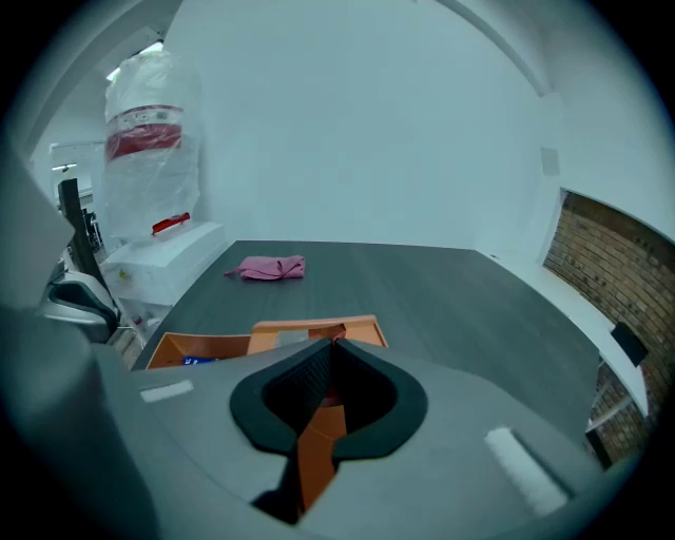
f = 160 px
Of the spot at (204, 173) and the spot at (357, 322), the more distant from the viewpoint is the spot at (204, 173).
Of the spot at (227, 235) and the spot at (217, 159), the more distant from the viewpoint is the spot at (227, 235).
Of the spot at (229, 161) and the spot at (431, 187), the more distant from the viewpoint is the spot at (431, 187).
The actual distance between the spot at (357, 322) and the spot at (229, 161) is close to 58.0 cm.
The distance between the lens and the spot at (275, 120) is 36.8 cm.
